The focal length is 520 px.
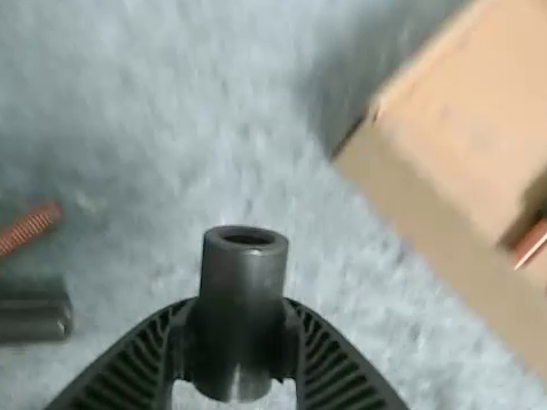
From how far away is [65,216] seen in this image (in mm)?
204

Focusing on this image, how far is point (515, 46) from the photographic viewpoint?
0.862 feet

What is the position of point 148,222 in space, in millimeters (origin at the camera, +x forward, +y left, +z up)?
(210, 51, -7)

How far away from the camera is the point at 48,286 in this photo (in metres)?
0.20

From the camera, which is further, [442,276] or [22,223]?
[442,276]

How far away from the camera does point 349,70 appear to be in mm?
245

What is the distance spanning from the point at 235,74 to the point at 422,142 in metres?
0.09

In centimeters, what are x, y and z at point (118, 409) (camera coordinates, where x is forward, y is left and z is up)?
(8.7, 2.6, -3.5)

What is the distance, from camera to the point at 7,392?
0.18m

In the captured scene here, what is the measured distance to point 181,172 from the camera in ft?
0.71

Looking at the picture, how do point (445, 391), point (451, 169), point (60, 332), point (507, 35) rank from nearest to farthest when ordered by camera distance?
point (60, 332)
point (445, 391)
point (451, 169)
point (507, 35)

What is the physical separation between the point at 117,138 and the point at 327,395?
15.6 centimetres

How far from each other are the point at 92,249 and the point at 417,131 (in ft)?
0.50

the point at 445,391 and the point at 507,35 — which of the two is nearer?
the point at 445,391

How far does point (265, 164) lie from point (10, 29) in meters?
0.12

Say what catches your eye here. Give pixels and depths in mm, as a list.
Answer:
- black sleeve (242, 284): 108 mm

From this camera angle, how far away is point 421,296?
8.77 inches

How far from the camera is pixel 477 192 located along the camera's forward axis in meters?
0.24
